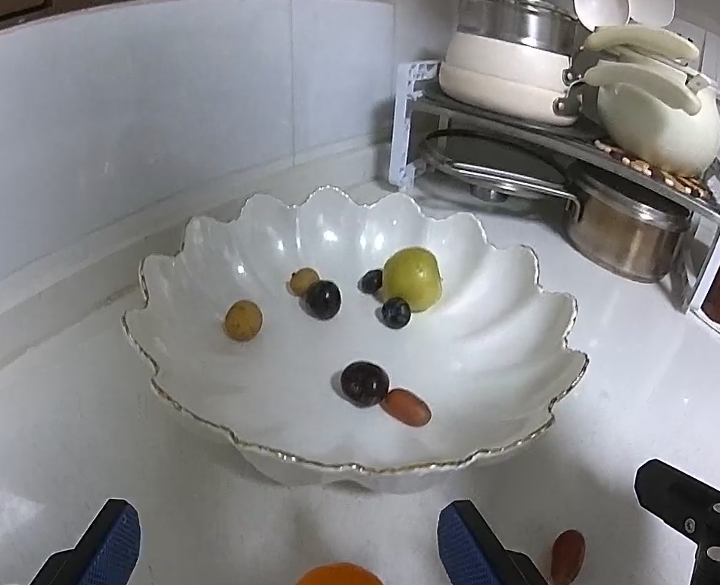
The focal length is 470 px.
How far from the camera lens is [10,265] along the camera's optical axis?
285 mm

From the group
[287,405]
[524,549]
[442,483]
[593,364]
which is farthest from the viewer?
[593,364]

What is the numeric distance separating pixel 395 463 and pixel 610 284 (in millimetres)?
361

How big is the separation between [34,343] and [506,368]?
362 mm

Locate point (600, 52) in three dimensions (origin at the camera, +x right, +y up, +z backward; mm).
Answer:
(278, 282, -427)

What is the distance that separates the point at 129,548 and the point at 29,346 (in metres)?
0.30

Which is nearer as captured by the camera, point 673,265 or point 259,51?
point 259,51

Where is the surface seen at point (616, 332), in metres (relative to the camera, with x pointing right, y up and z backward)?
(0.245, -0.026, -0.394)

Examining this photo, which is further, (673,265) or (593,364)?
(673,265)

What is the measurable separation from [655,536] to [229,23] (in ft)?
1.68

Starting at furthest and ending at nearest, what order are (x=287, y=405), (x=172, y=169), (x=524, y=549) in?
(x=172, y=169) → (x=287, y=405) → (x=524, y=549)

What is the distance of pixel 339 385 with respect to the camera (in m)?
0.29

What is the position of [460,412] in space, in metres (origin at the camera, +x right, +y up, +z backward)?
(0.064, -0.072, -0.280)

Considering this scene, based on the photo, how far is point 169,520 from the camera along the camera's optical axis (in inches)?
8.18

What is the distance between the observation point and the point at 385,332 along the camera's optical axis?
342mm

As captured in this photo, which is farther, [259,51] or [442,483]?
[259,51]

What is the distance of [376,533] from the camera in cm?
21.8

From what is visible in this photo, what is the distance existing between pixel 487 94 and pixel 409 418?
37.1cm

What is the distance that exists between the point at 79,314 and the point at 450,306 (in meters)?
0.30

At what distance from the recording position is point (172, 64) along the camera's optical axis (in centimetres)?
33.9

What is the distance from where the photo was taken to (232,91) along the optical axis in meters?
0.40

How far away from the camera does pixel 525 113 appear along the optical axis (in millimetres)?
459

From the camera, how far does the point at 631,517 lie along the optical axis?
0.23 metres
